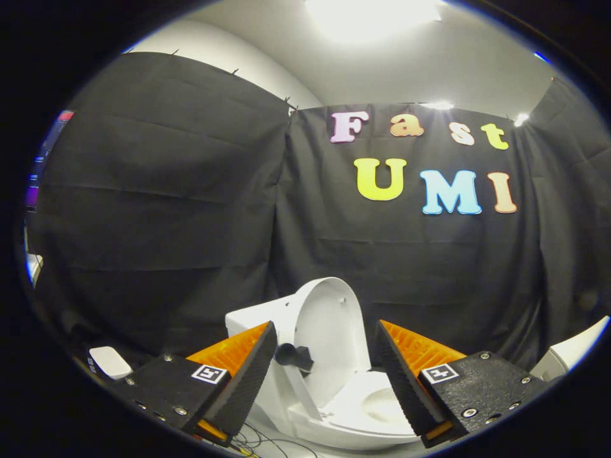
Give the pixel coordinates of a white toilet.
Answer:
(338, 407)

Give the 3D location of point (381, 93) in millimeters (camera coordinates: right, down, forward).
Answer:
(874, -1985, 1964)

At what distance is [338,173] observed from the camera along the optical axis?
4.162 feet

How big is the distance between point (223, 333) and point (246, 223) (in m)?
0.680

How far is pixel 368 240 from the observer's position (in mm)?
1107

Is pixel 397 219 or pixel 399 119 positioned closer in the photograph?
pixel 397 219

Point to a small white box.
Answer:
[109,362]

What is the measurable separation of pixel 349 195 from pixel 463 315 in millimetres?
1042

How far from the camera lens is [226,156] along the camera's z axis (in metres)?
1.047

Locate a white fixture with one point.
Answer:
(575, 350)

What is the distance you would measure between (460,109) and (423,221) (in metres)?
1.176

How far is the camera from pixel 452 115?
104.6 cm

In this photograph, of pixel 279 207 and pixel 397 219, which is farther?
pixel 279 207

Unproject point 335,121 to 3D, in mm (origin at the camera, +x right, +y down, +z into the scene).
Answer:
(207, -963, 1416)

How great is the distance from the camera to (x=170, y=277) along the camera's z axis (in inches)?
29.30

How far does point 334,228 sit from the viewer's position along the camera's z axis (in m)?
1.194

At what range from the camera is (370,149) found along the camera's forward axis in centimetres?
125.9

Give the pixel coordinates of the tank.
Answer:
[252, 321]

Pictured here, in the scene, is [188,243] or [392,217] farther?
[392,217]

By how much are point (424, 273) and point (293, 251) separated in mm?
745

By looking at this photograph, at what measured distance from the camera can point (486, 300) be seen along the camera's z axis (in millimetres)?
742
